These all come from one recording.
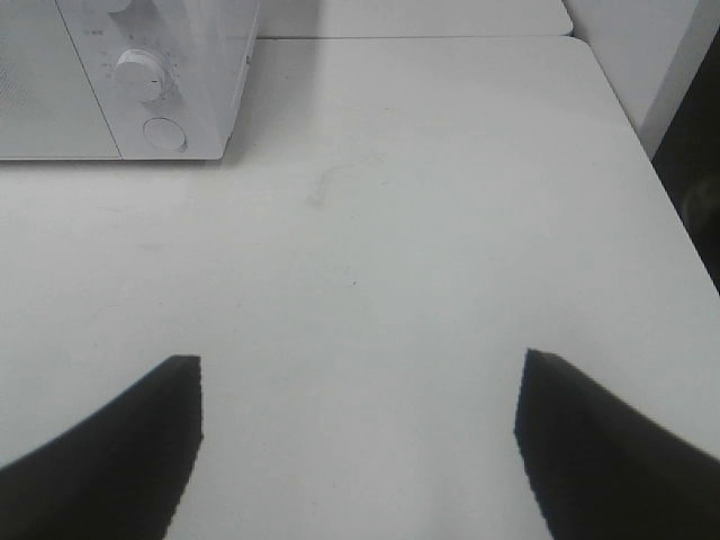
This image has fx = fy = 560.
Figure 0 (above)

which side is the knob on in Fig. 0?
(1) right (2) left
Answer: (2) left
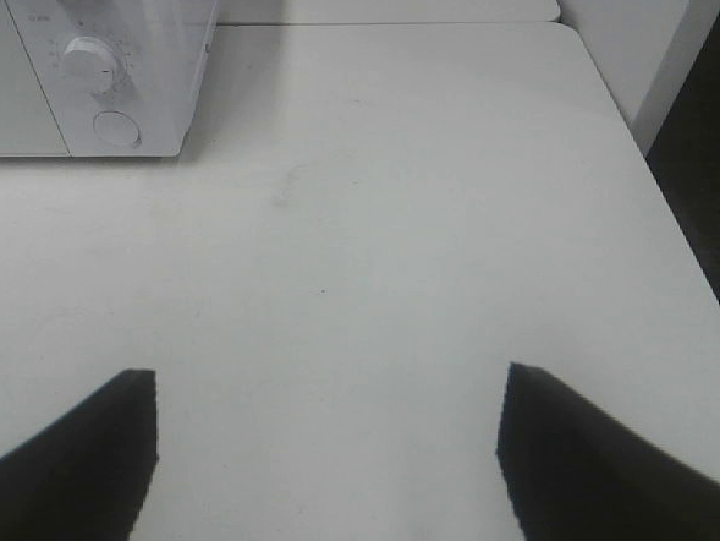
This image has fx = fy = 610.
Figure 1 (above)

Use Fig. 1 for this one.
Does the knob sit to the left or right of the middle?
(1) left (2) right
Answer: (1) left
